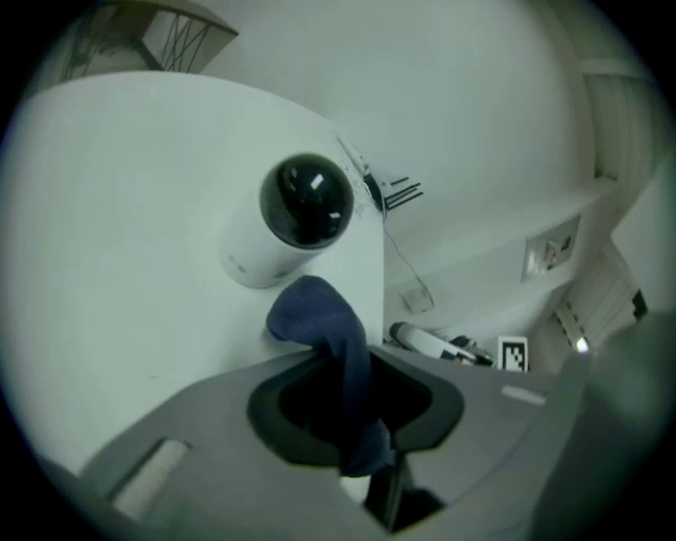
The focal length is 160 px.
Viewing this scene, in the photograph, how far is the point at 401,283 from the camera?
110.5 centimetres

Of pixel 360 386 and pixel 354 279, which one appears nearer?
pixel 360 386

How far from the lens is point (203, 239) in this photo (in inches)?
4.29

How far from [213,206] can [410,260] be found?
1131mm

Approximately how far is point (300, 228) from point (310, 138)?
17.46 inches

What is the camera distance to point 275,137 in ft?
0.777

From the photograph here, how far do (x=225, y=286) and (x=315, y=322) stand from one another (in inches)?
3.40

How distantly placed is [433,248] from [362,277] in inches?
35.68

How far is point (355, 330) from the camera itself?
0.307 feet

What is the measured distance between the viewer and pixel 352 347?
88 millimetres

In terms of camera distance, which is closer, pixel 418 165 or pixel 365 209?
pixel 365 209

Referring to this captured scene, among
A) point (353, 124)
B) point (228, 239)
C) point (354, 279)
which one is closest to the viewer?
point (228, 239)

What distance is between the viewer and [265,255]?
0.102 metres

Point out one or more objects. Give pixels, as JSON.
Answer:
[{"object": "table", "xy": [127, 212]}]

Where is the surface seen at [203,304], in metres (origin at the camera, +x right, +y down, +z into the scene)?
(-0.107, 0.028, 0.096)

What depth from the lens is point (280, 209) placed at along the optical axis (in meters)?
0.083

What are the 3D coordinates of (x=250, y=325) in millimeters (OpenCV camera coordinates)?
(-81, 50, 122)

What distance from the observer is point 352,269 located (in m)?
0.309
